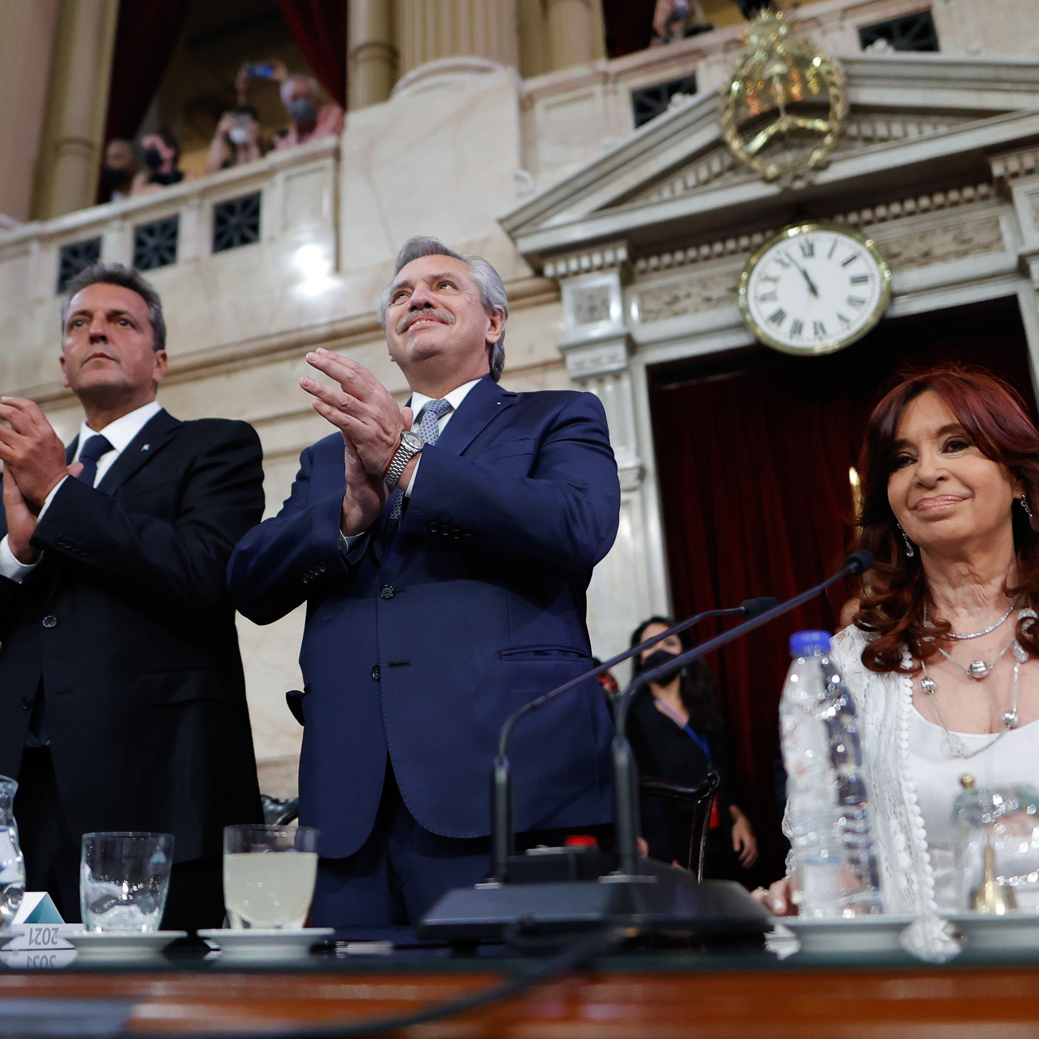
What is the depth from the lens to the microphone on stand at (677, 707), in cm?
93.8
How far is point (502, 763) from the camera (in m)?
0.954
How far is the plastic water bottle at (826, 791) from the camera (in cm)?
109.7
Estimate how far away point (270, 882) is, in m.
1.059
